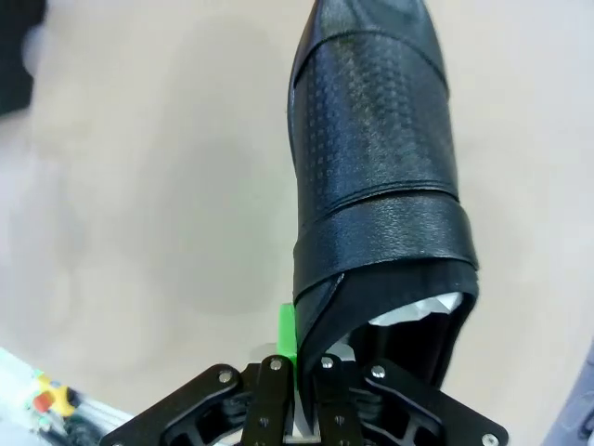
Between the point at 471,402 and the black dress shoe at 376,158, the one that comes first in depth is the black dress shoe at 376,158.
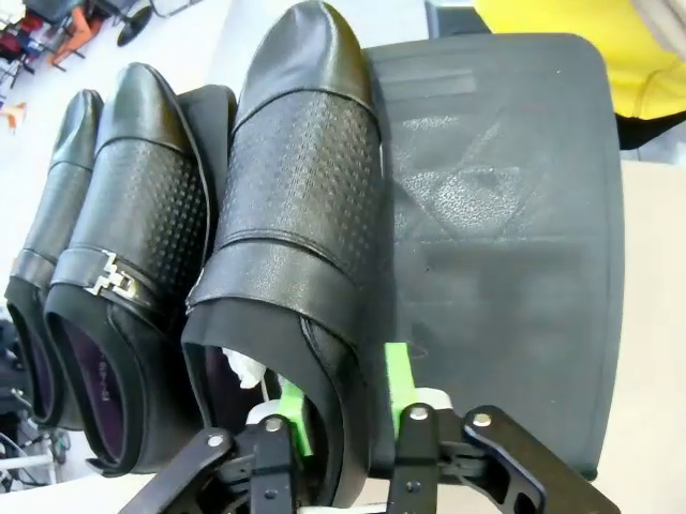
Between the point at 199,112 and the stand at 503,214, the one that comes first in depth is the stand at 503,214.
